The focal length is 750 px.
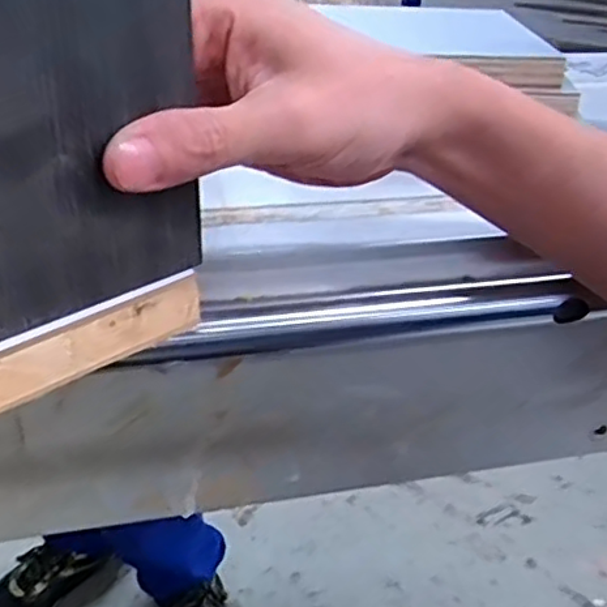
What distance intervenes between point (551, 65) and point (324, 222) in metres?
0.177

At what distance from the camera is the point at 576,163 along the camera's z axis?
0.283m

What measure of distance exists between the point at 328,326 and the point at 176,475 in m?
0.125

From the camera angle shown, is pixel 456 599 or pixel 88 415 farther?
pixel 456 599

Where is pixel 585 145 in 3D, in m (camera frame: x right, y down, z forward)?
(0.108, -0.061, 0.281)

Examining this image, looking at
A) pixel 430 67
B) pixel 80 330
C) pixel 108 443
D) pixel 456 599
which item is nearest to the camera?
pixel 80 330

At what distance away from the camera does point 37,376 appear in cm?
23.8

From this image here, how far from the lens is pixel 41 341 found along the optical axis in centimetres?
23.7

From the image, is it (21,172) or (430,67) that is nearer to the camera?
(21,172)

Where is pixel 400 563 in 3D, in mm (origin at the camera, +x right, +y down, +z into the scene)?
(155, 412, 1206)

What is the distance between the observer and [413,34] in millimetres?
576

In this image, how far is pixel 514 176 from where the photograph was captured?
11.28 inches

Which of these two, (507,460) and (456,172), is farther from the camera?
(507,460)

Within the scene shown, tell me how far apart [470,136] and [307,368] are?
144 millimetres

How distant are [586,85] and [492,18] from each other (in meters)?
0.114

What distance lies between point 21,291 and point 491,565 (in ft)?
3.742

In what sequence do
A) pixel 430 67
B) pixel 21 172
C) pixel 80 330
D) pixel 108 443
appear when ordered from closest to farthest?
pixel 21 172 → pixel 80 330 → pixel 430 67 → pixel 108 443

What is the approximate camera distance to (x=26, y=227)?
0.723ft

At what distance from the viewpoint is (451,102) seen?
27.5 centimetres

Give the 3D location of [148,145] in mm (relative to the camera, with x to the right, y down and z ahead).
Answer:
(-46, -48, 228)

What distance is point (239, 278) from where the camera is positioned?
0.331 metres

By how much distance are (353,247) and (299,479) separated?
136 mm

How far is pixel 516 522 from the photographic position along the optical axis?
1.270 m
